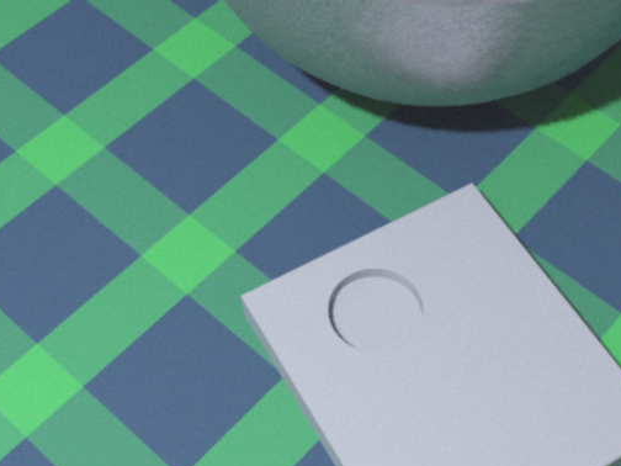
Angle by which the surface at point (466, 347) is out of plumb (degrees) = 90
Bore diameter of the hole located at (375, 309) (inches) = 1.0
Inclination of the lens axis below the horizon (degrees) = 56
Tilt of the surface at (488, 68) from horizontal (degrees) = 79
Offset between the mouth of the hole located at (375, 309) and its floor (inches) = 0.2
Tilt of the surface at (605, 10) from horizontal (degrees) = 87
